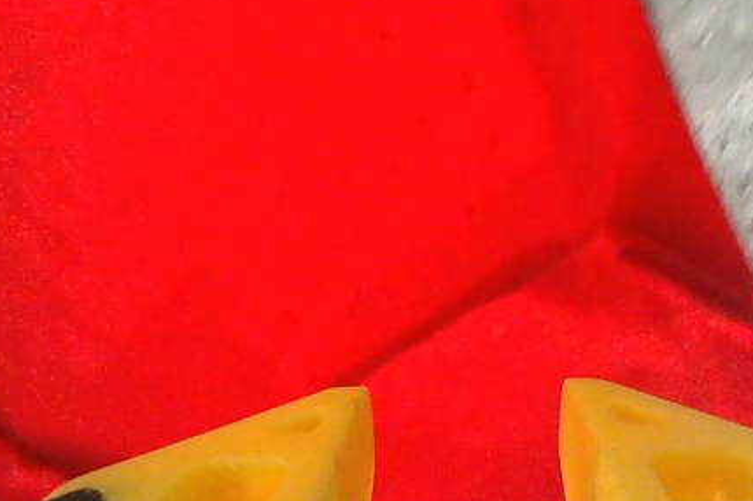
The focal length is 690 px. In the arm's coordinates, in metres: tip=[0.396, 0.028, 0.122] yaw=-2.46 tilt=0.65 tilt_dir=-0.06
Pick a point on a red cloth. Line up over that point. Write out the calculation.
Red cloth: pixel (249, 86)
Where the gripper would land: (655, 278)
Offset right in the picture ~ -0.145 m
Offset up in the picture ~ 0.060 m
Picture right, in the arm's axes = (cos(yaw), sin(yaw)) = (cos(-2.46), sin(-2.46)) = (-0.777, -0.630)
Picture up, in the arm's axes = (-sin(yaw), cos(yaw)) = (0.630, -0.777)
Move = offset right * picture right + offset up * picture up = -0.145 * (-0.777, -0.630) + 0.060 * (0.630, -0.777) = (0.150, 0.045) m
Goal = tip + move = (0.396, 0.028) + (0.150, 0.045) = (0.546, 0.073) m
Length of the move = sqrt(0.150**2 + 0.045**2) = 0.157 m
Lined up before moving (within 0.02 m)? 0.157 >= 0.02, so no
